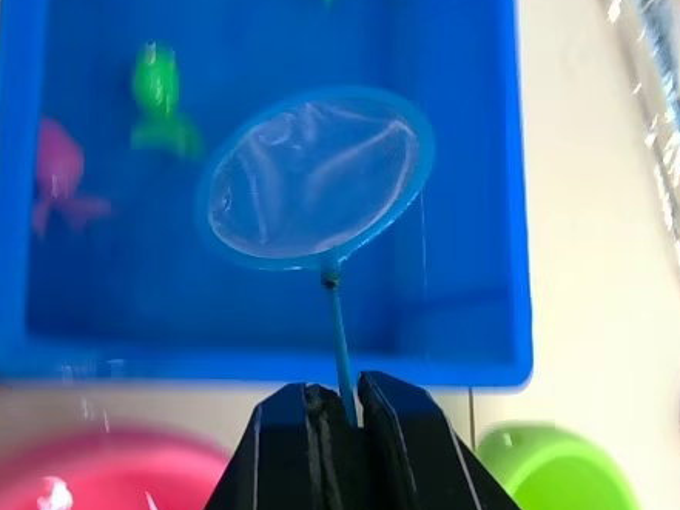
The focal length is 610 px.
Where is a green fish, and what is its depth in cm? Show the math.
Location: (165, 130)
Endpoints: (167, 48), (167, 148)
Size in pixels = 148 - 48 = 100 px
Actual size ≈ 3.7 cm
Depth = focal length · actual size / size in pixels = 610 · 3.7 / 100 = 22.6 cm
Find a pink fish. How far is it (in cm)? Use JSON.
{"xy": [77, 207], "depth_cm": 20.3}
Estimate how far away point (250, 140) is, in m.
0.197
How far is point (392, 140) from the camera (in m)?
0.184
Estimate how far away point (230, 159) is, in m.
0.197
